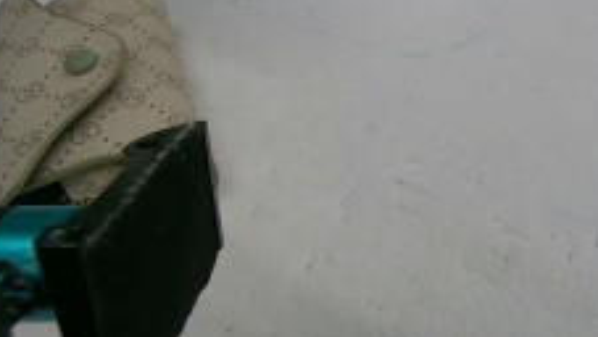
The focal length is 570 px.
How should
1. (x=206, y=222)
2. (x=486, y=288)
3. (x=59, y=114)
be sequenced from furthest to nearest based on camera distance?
(x=59, y=114), (x=486, y=288), (x=206, y=222)

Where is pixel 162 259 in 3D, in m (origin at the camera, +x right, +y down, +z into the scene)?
(-0.020, 0.014, 0.089)

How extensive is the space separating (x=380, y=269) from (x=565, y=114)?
0.097 meters

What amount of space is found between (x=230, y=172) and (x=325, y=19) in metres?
0.097

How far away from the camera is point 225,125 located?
215 mm

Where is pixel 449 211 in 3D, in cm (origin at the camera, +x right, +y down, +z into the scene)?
(4.7, 1.4, 17.5)

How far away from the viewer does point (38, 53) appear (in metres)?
0.202

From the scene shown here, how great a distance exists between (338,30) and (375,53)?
0.079 feet

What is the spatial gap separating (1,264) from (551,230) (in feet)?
0.470

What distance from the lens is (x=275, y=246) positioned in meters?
0.174

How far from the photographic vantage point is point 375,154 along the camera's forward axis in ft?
0.645

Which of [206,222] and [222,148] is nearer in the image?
[206,222]

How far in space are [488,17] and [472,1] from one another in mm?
15

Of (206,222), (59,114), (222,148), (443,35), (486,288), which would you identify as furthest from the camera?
(443,35)

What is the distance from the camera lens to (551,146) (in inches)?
7.49

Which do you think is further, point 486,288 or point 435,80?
point 435,80

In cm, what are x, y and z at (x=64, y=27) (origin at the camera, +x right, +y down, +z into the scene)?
(-7.7, -4.7, 20.7)

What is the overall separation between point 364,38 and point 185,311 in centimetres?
17.6

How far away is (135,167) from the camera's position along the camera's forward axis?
9.1cm

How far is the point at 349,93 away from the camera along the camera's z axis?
0.724ft

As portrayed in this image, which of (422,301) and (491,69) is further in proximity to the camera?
(491,69)

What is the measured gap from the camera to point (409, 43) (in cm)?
24.0

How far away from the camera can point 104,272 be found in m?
0.074
